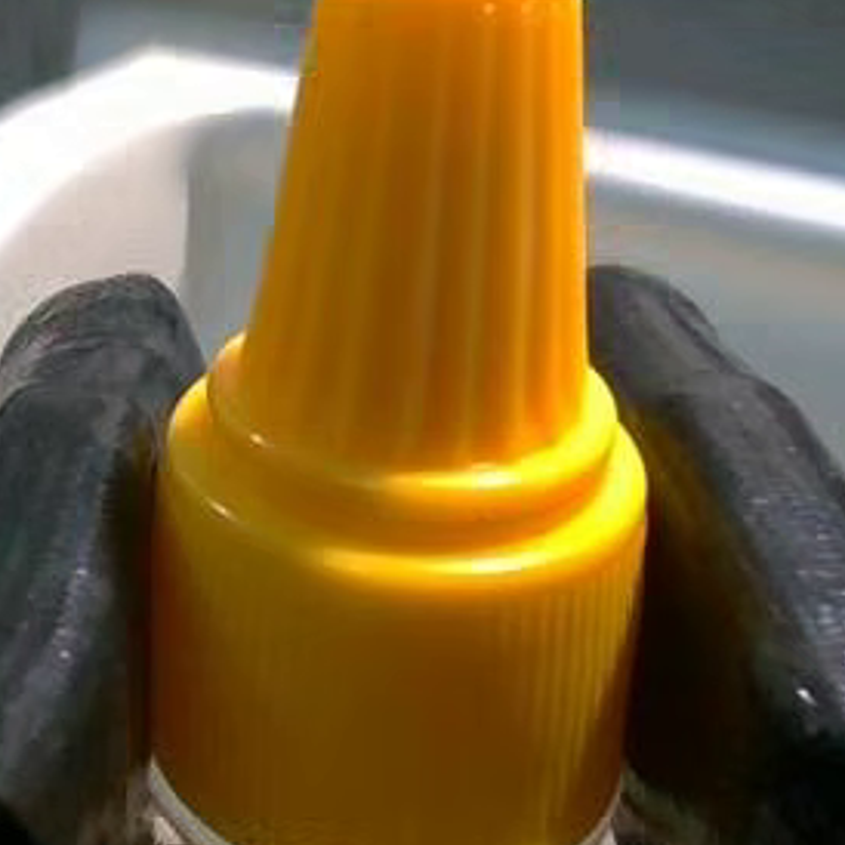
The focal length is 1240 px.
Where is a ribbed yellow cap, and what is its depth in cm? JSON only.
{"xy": [405, 464], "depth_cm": 6.3}
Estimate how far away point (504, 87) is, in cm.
6.1
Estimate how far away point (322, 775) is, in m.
0.067
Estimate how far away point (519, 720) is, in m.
0.066
